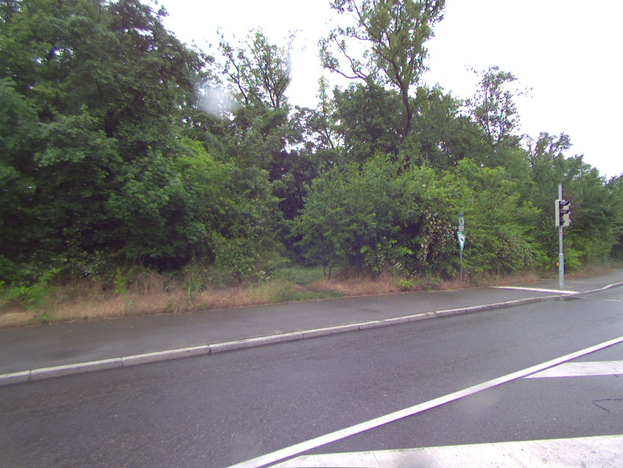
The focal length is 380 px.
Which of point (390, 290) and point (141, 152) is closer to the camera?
point (141, 152)

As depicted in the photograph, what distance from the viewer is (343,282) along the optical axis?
13.3 meters

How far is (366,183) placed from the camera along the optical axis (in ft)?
46.7

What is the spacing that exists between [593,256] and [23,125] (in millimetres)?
27108

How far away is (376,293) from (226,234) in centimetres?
543

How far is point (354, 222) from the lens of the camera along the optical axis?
1379 centimetres

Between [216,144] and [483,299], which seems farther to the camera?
[216,144]

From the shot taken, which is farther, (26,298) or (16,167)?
(16,167)

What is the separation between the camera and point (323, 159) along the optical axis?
25849 mm

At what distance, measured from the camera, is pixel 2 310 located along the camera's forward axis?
29.2 ft

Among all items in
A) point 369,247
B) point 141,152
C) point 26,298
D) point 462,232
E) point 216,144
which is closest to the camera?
point 26,298

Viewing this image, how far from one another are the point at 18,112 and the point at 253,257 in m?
6.93

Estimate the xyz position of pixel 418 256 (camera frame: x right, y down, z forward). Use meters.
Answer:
(3.84, 0.77, 13.56)

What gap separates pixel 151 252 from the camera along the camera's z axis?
11.0m

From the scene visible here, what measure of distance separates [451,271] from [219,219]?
8.79m

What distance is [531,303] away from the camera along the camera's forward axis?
32.2 feet

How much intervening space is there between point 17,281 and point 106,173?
3.34m

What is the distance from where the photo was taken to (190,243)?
1187cm

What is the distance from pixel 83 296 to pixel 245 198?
17.2 ft

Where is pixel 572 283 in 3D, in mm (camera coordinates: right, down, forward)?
(10717, 1950, 15130)

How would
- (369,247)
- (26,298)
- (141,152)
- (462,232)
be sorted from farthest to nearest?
(462,232) > (369,247) > (141,152) > (26,298)

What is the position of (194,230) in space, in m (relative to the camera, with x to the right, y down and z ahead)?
(-3.32, -0.08, 11.11)

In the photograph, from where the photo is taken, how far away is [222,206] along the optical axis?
40.4ft
